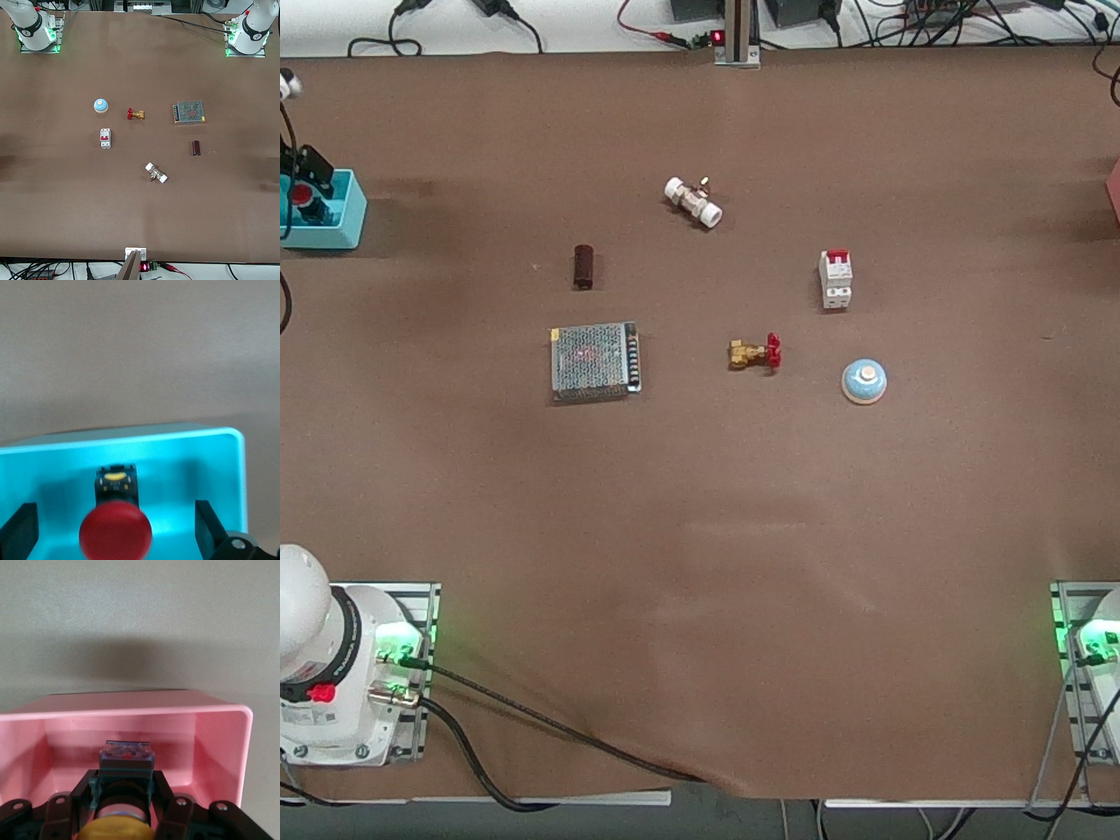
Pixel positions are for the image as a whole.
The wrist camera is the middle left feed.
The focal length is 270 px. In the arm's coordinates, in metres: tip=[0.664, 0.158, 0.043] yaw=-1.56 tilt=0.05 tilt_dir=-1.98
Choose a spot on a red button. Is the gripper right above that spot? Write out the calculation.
Red button: pixel (115, 531)
Going straight down, the gripper lands at: (117, 507)
Error right in the picture ≈ 0.000 m
Error up in the picture ≈ 0.004 m
Picture right, in the arm's axes = (cos(yaw), sin(yaw)) = (cos(-1.56), sin(-1.56)) = (0.011, -1.000)
Picture up, in the arm's axes = (-sin(yaw), cos(yaw)) = (1.000, 0.011)
Move = error right · picture right + error up · picture up = 0.000 · (0.011, -1.000) + 0.004 · (1.000, 0.011) = (0.004, 0.000) m
Target = tip + move = (0.664, 0.158) + (0.004, 0.000) = (0.668, 0.158) m
Length of the move = √(0.004² + 0.000²) = 0.004 m
Lined up (within 0.02 m)? 0.004 < 0.02, so yes
